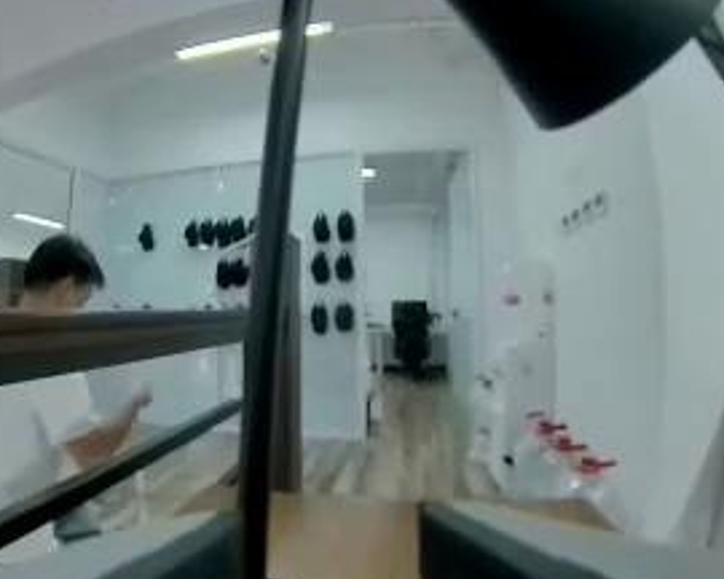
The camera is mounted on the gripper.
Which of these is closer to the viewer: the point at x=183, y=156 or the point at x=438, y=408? The point at x=183, y=156
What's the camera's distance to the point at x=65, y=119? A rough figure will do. Approximately 10 feet
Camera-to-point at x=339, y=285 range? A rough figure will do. Approximately 11 feet
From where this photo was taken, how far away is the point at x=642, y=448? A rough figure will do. Approximately 4 feet
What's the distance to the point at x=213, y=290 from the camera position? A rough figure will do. Approximately 11 feet
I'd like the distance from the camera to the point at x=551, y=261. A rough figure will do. Approximately 8 feet
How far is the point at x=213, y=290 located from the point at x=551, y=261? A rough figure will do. Approximately 9 feet
